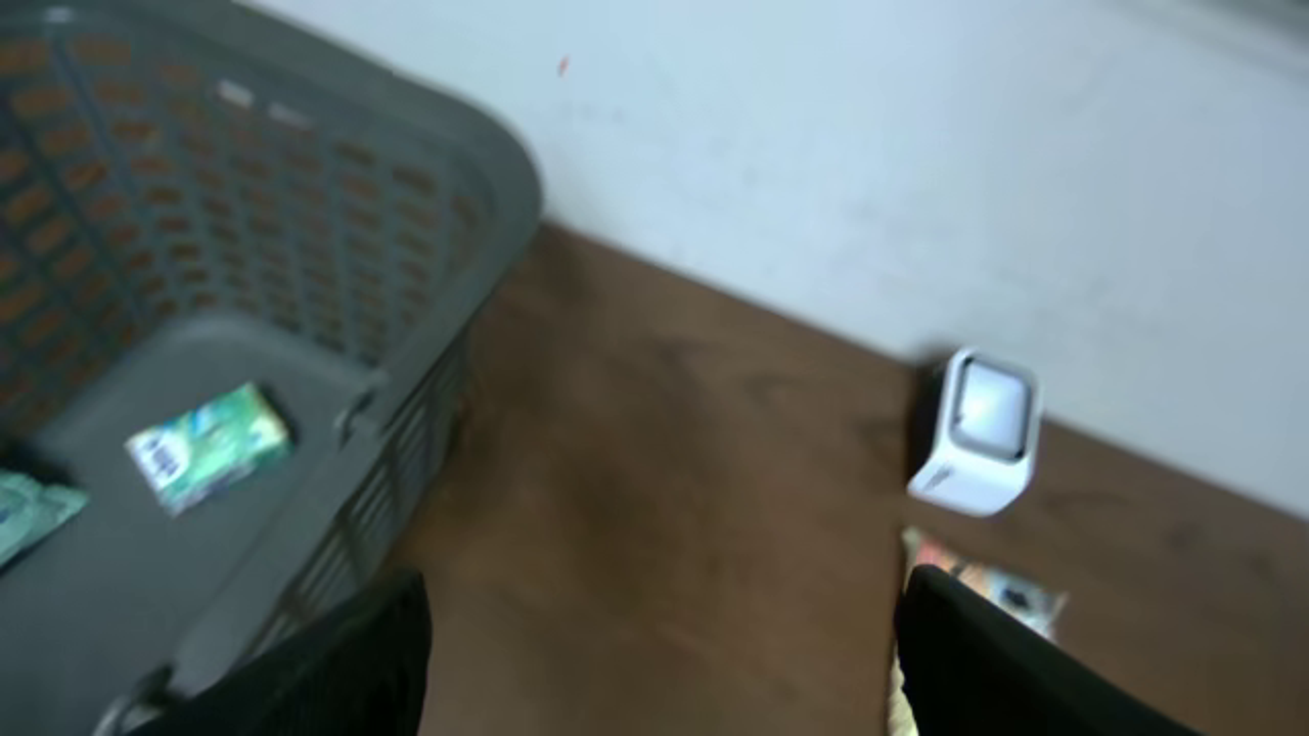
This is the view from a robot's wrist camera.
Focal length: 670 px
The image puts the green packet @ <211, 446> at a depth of 412 millimetres.
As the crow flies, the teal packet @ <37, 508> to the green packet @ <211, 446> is 89 millimetres.
